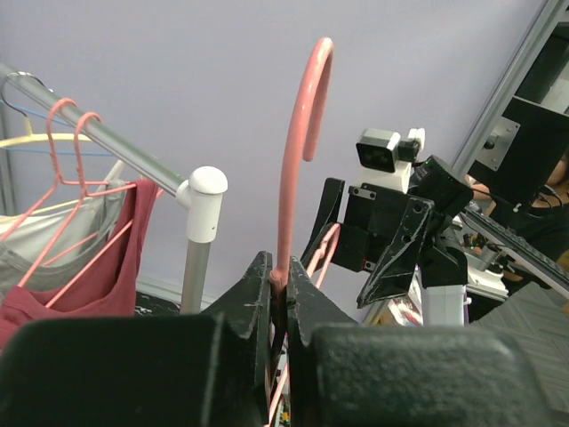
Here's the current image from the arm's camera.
Operator: Which would the camera see as farther away: the surface at column 151, row 130 or the surface at column 400, row 277?
Robot: the surface at column 151, row 130
Operator: Estimate the true distance between the surface at column 125, row 29 and the surface at column 151, row 130. Round it. Spell it out.
Robot: twenty centimetres
Operator: Guess how far the surface at column 502, row 183 is from the lens. Round it. Spell it out.
Robot: seventy-nine centimetres
Operator: how far away is the surface at column 502, row 183 from the surface at column 252, row 219
Round it. Spell it out.
Robot: fifty-nine centimetres
